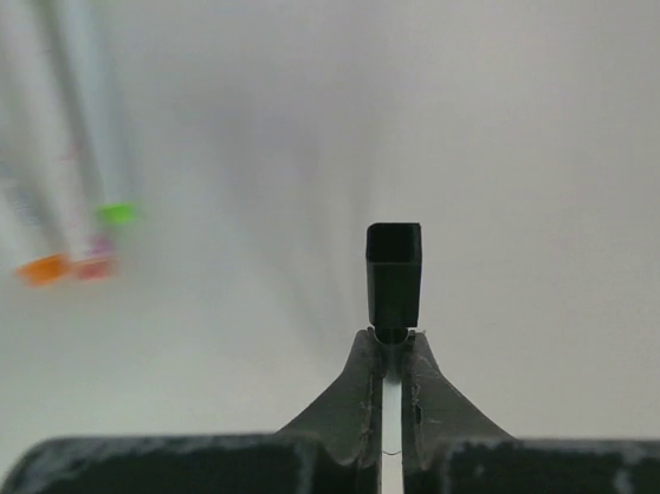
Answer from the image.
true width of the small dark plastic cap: 1.2cm
